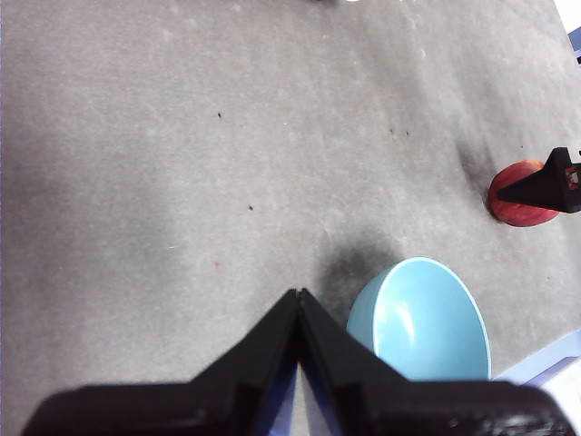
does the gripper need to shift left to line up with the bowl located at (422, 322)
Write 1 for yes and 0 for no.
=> 0
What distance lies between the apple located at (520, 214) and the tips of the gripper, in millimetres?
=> around 417 millimetres
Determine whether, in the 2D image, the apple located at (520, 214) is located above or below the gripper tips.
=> above
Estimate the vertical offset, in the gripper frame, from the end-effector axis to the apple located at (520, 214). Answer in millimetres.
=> 86 millimetres down
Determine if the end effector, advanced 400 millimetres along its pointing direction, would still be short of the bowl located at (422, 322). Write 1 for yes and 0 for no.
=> 0
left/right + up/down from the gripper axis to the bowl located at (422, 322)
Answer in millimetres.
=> 104 millimetres right and 133 millimetres down
